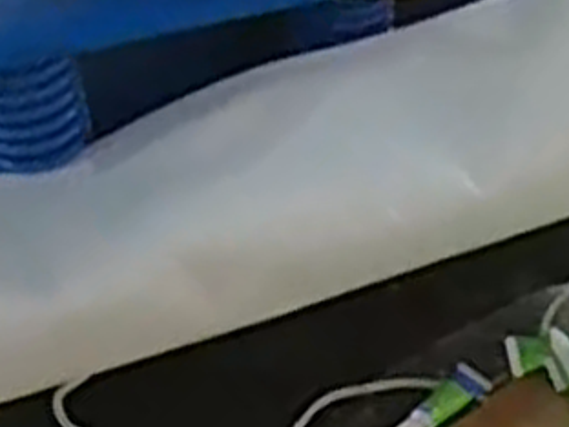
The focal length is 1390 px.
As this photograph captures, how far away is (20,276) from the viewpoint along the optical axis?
532 mm

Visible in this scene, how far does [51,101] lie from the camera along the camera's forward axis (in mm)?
566

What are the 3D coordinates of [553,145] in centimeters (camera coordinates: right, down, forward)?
(11.8, -3.0, 60.5)

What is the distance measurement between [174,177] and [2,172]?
0.228 feet

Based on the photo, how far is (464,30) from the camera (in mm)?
594

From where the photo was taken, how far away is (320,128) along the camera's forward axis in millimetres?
567

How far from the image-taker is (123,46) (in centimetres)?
56.2

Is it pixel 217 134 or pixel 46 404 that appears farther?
pixel 46 404

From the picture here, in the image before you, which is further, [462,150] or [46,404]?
[46,404]

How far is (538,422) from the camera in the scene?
0.675 meters

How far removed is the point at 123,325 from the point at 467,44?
188 mm

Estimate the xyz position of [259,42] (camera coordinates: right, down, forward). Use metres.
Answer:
(-0.010, -0.070, 0.577)

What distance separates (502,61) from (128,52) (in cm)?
15.6

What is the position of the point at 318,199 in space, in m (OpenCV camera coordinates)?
(0.014, -0.005, 0.557)

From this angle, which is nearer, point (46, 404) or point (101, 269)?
point (101, 269)

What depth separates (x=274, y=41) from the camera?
577 millimetres

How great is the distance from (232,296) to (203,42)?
4.12 inches

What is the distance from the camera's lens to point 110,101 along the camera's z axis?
574mm

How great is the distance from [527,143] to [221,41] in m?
0.139

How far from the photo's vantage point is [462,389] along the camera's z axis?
691 mm

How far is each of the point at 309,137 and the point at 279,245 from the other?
4.7 centimetres
